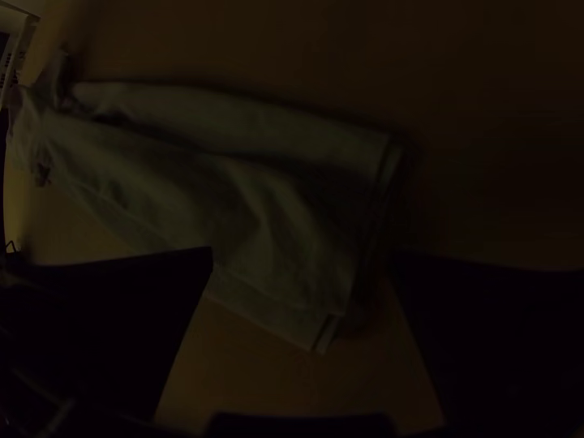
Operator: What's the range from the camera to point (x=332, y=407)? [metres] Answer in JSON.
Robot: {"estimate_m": 0.196}
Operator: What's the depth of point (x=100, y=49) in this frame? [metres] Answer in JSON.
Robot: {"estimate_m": 0.238}
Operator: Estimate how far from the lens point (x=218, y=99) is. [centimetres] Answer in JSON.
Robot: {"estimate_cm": 18.0}
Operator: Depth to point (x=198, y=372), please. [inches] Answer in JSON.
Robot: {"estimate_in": 9.4}
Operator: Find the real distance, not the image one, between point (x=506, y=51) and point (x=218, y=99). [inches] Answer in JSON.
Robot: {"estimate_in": 8.2}
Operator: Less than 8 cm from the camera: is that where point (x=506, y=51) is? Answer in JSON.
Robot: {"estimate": false}
